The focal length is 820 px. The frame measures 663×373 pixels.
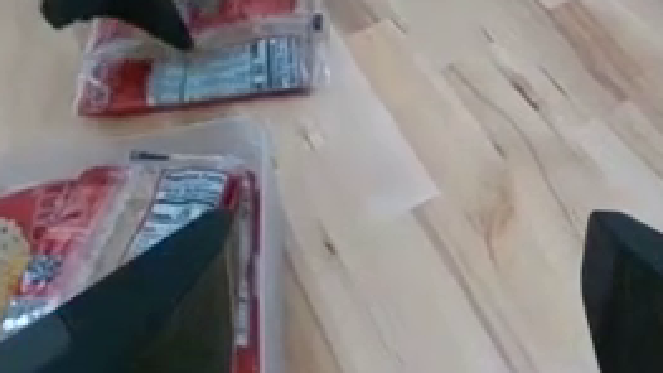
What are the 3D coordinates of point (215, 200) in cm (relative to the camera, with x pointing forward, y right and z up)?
(42.0, -5.9, -0.6)

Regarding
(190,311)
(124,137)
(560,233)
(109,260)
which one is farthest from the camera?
(124,137)

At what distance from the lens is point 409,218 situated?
47.9 centimetres

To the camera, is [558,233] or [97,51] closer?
[558,233]

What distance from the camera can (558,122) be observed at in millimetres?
498

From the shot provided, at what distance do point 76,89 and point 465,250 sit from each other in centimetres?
31.0

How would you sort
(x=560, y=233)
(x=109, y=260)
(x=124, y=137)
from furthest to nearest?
1. (x=124, y=137)
2. (x=560, y=233)
3. (x=109, y=260)

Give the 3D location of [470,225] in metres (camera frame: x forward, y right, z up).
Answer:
(0.468, 0.079, -0.021)

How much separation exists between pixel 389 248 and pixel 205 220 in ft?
1.215

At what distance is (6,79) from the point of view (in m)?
0.614

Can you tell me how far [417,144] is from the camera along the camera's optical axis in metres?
0.507

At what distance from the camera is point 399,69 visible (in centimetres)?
54.5

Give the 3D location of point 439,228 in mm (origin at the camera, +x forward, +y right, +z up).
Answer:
(471, 62, -23)

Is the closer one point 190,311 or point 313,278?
point 190,311

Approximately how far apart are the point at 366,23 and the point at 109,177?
0.731 feet

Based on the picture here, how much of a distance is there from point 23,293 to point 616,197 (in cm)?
32.2

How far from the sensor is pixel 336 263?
18.54 inches

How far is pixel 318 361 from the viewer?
0.440m

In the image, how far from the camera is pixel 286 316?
0.458 m

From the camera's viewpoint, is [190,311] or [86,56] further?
[86,56]

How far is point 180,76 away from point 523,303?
0.283 m

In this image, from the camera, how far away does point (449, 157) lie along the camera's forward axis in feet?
1.634

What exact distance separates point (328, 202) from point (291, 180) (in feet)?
0.102
